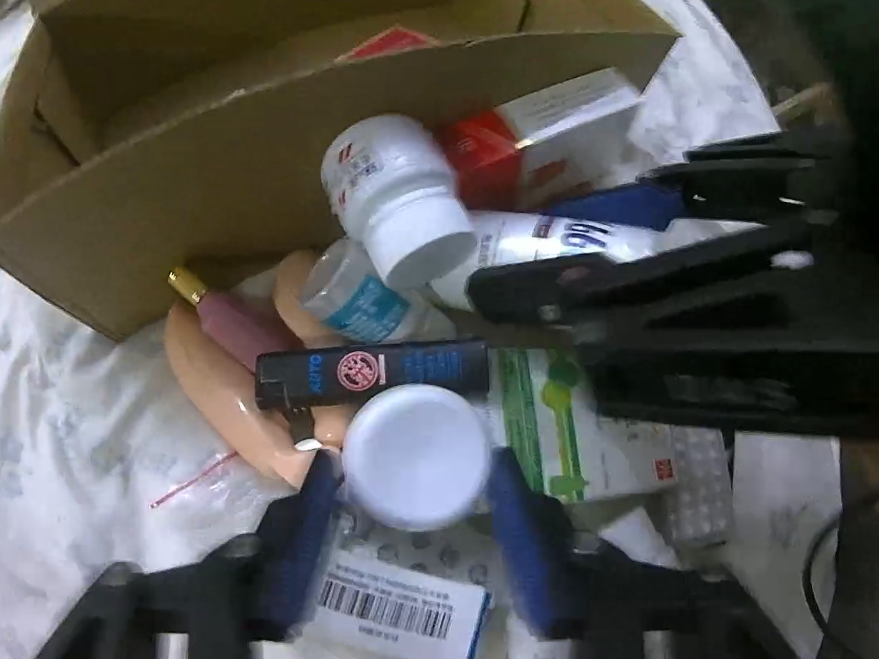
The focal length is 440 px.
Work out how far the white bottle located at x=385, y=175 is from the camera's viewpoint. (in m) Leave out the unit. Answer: 0.122
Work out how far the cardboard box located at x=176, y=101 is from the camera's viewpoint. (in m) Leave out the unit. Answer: 0.222
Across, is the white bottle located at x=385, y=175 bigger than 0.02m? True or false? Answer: True.
